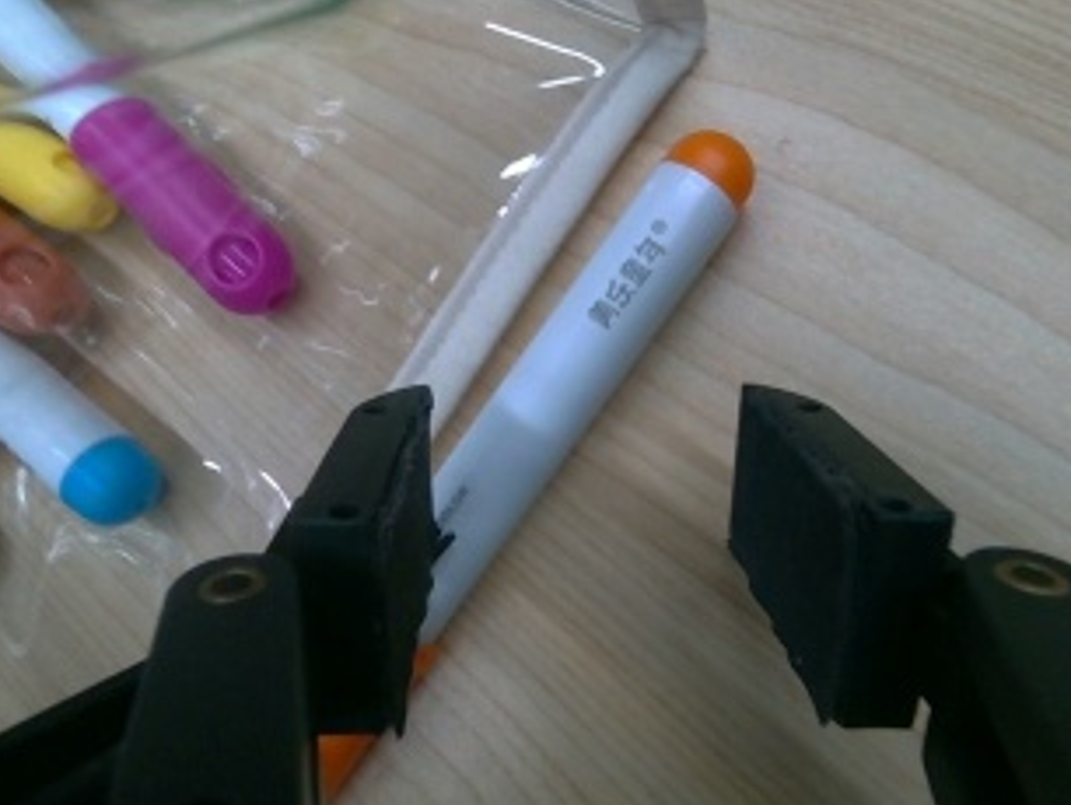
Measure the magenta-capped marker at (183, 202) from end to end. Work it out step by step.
Physical size ≈ 4.7 cm
Endpoints: (94, 113), (282, 301)
Apparent size = √((282 − 94)² + (301 − 113)²) = 266 px
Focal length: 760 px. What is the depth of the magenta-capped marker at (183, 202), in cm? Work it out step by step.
Depth = focal length × physical size / apparent size = 760 × 4.7 / 266 = 13.4 cm
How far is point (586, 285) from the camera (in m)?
0.12
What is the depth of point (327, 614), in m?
0.07
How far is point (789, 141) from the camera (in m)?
0.13
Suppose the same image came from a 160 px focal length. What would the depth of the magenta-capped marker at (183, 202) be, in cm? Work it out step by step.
Depth = focal length × physical size / apparent size = 160 × 4.7 / 266 = 2.8 cm
